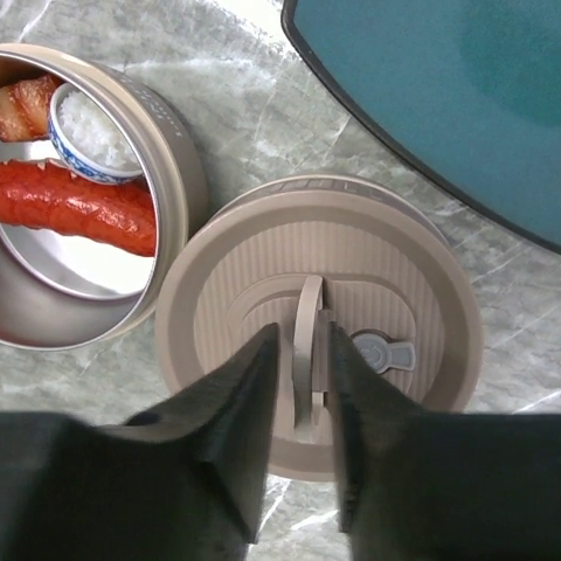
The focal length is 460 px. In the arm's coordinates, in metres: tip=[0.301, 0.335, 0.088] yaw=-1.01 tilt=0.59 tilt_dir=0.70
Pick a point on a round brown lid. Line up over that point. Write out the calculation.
Round brown lid: at (311, 251)
Spot straight below the gripper: (302, 335)
Error right in the picture ≈ 0.002 m
Error up in the picture ≈ 0.025 m
Picture right, in the arm's axes = (cos(yaw), sin(yaw)) = (cos(-1.01), sin(-1.01)) = (0.532, -0.847)
Picture up, in the arm's axes = (-sin(yaw), cos(yaw)) = (0.847, 0.532)
Move = error right × picture right + error up × picture up = 0.002 × (0.532, -0.847) + 0.025 × (0.847, 0.532) = (0.022, 0.012) m
Target = tip + move = (0.301, 0.335) + (0.022, 0.012) = (0.323, 0.347) m
Length of the move = √(0.022² + 0.012²) = 0.025 m
Lined up to begin with (within 0.02 m)? 0.025 ≥ 0.02, so no
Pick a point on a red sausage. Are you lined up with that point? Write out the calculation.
Red sausage: at (20, 193)
Spot straight below the gripper: (302, 335)
Error right in the picture ≈ -0.120 m
Error up in the picture ≈ 0.041 m
Picture right, in the arm's axes = (cos(yaw), sin(yaw)) = (cos(-1.01), sin(-1.01)) = (0.532, -0.847)
Picture up, in the arm's axes = (-sin(yaw), cos(yaw)) = (0.847, 0.532)
Move = error right × picture right + error up × picture up = -0.120 × (0.532, -0.847) + 0.041 × (0.847, 0.532) = (-0.029, 0.123) m
Target = tip + move = (0.301, 0.335) + (-0.029, 0.123) = (0.272, 0.458) m
Length of the move = √((-0.029)² + 0.123²) = 0.126 m
Lined up (within 0.02 m)? 0.126 ≥ 0.02, so no
